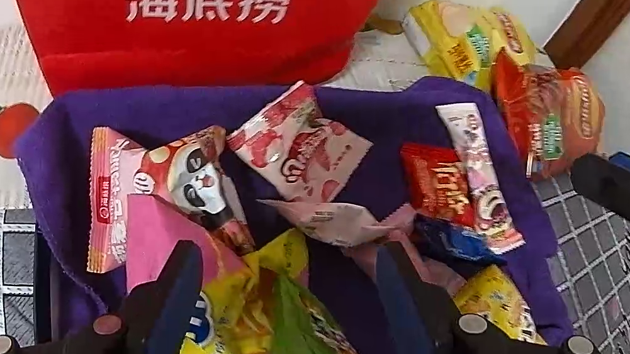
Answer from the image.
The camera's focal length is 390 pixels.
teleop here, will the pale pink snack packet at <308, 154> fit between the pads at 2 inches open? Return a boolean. False
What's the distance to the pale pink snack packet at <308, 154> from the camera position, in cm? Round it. 24
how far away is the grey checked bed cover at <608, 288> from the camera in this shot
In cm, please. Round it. 27
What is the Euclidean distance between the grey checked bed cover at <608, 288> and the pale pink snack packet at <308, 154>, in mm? 343
